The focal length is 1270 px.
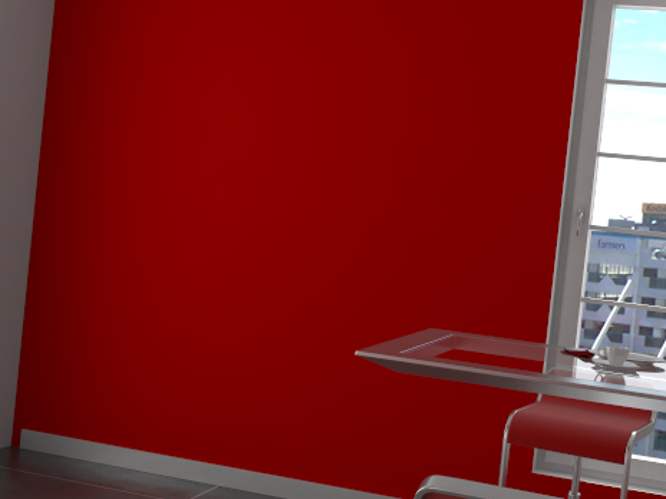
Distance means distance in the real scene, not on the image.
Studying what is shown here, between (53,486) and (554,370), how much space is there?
9.66 ft

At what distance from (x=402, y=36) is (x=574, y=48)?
744 millimetres

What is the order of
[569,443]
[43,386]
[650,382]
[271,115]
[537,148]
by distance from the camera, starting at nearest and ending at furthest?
[650,382] < [569,443] < [537,148] < [271,115] < [43,386]

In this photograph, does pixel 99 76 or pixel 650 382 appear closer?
pixel 650 382

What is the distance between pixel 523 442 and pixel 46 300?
112 inches

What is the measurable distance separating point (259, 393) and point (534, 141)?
65.6 inches

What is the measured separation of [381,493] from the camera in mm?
5590

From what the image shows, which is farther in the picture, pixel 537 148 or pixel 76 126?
pixel 76 126

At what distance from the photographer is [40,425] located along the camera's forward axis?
6104 millimetres

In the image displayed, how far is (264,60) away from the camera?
5.73 meters

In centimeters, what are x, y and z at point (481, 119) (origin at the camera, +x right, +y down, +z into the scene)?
(63, -55, 543)

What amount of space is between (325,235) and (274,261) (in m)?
0.27

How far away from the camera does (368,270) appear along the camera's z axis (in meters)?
5.60

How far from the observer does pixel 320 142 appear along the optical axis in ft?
18.6

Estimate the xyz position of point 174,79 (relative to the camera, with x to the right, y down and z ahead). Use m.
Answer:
(-0.74, -0.79, 5.87)

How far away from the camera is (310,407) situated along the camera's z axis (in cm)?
569

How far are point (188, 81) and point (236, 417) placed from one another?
61.5 inches

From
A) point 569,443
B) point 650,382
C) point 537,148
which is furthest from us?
point 537,148

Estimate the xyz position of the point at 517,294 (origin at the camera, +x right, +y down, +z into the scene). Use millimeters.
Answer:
(777, 190, 5394)

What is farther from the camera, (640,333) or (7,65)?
(7,65)

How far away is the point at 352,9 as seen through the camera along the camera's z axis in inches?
221

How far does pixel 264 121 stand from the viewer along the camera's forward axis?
5735mm

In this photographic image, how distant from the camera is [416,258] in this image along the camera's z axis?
18.1 ft
